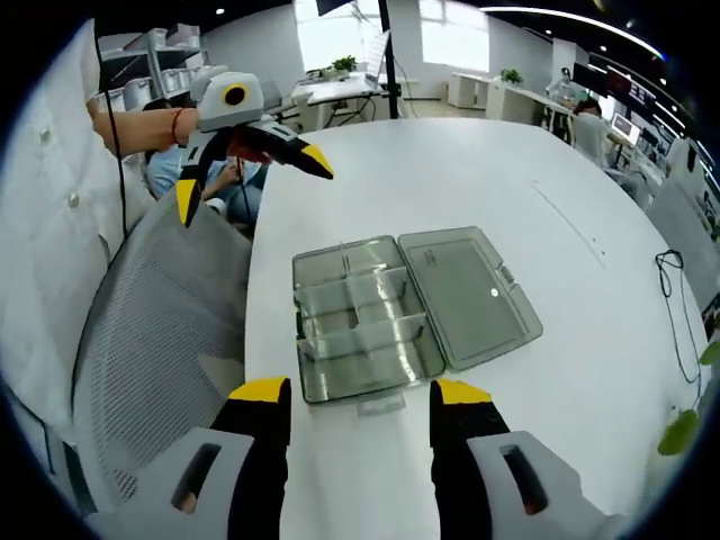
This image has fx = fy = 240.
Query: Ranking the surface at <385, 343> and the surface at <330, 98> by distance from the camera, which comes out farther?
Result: surface at <330, 98>
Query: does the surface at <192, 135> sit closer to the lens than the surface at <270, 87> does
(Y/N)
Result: Y.
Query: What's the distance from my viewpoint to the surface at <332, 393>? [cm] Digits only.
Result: 20.6
